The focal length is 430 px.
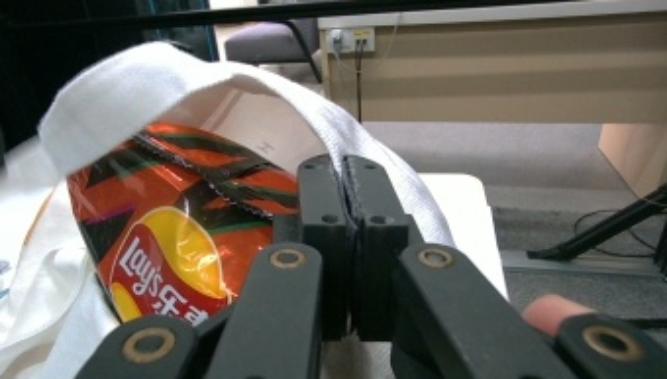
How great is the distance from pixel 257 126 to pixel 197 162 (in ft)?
0.090

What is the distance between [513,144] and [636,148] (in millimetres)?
549

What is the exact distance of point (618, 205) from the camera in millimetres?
1635

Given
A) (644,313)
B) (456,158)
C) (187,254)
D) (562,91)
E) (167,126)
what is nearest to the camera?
(187,254)

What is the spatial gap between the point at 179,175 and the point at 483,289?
0.102m

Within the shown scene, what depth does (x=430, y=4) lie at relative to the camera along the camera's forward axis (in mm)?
1082

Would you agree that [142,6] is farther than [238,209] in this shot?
Yes

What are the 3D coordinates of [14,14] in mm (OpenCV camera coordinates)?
(-1046, -573, 1324)

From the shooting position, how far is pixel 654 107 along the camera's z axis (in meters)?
1.440

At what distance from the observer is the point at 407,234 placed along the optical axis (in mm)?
82

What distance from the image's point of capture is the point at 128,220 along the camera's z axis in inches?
5.55

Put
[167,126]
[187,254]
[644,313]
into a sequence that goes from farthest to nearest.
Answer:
1. [644,313]
2. [167,126]
3. [187,254]

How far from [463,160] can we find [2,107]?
1889 mm

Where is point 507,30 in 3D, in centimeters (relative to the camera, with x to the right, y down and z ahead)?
(56.1, -51.5, 138.8)

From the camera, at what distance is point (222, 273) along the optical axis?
0.118m

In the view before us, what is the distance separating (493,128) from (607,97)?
0.898m

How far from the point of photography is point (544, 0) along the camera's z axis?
1035 mm

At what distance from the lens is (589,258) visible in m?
1.388

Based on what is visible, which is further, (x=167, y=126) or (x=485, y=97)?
(x=485, y=97)

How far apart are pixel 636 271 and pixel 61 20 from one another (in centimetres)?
195.0

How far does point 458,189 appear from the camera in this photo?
49.4 centimetres

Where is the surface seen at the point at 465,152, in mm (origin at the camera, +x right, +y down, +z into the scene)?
(651, -185, 2132)
